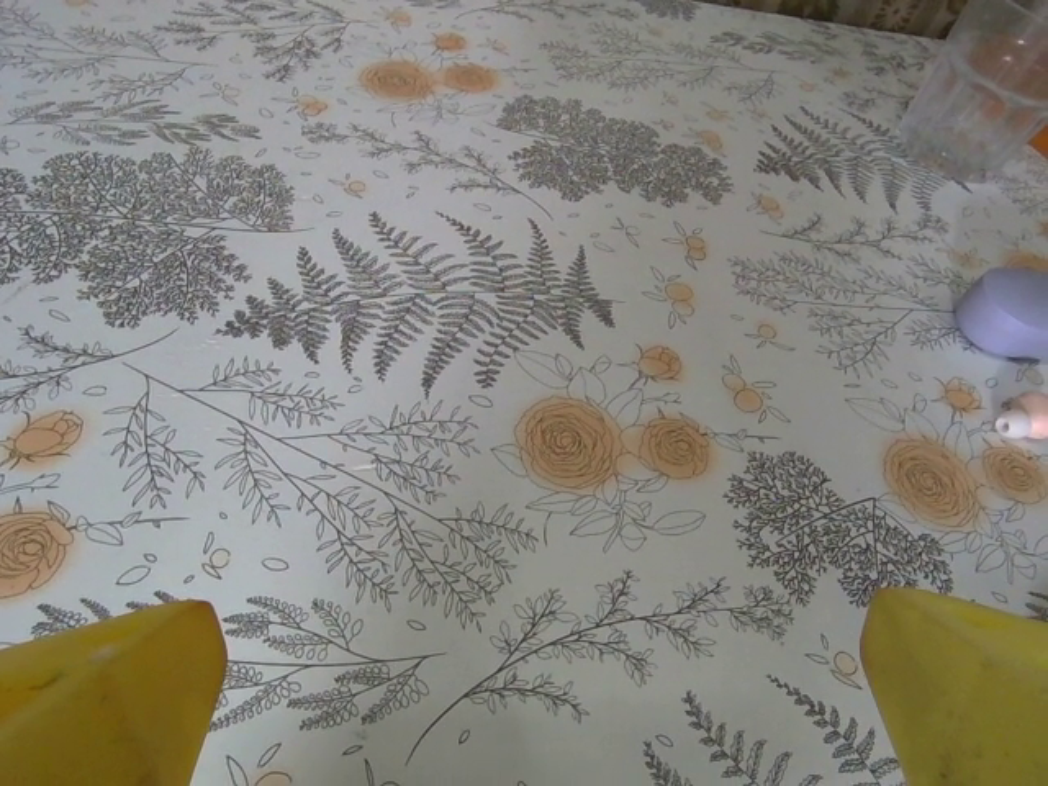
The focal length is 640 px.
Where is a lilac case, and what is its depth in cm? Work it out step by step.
Pixel: (1002, 315)
Opposite edges: (1001, 269), (1001, 356)
Apparent size = 356 - 269 = 87 px
True size ~ 4.1 cm
Distance = focal length * true size / apparent size = 640 * 4.1 / 87 = 30.2 cm
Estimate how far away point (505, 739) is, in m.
0.18
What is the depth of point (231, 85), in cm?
32.6
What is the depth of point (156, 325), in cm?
23.8
